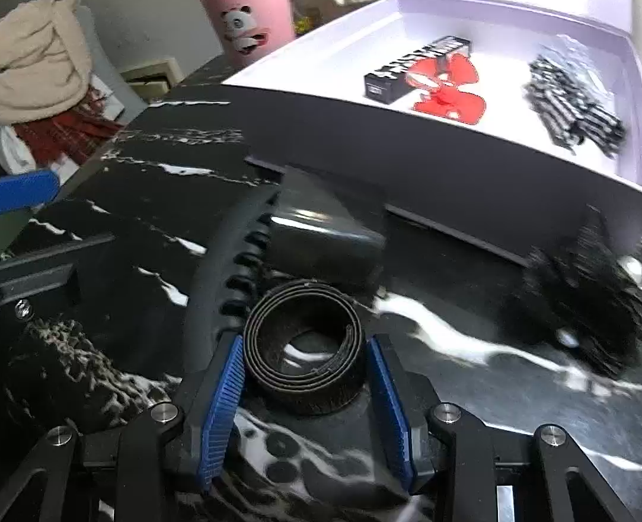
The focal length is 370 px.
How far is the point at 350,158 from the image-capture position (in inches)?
6.75

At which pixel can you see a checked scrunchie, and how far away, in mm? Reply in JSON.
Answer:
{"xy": [574, 108], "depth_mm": 172}

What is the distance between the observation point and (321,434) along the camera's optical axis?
120 millimetres

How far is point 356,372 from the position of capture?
4.49 inches

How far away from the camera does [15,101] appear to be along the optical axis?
55.2 cm

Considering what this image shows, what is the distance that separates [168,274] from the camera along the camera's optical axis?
0.603ft

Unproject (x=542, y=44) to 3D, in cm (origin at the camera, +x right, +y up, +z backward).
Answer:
(19.1, 18.0, -22.9)

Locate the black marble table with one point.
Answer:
(609, 435)

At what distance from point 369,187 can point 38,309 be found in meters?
0.128

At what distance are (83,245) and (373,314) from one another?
110mm

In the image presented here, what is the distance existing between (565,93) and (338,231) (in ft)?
0.637

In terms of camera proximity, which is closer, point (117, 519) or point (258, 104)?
point (117, 519)

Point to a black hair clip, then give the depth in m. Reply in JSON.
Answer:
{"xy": [585, 298], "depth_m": 0.101}

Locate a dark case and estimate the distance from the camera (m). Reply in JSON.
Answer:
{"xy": [322, 227], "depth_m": 0.134}

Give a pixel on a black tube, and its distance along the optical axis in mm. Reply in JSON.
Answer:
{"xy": [386, 84], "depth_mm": 230}

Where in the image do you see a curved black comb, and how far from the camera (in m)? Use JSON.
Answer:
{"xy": [219, 269], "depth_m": 0.157}

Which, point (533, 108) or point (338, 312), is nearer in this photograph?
point (338, 312)

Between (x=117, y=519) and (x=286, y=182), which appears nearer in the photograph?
(x=117, y=519)

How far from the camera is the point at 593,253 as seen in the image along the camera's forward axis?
0.312 ft

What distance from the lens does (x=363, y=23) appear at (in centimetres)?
25.9

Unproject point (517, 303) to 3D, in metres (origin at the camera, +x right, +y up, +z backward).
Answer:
(0.081, -0.018, -0.135)

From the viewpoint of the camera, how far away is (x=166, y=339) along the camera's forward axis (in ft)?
0.518

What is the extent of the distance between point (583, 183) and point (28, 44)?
3.312 feet
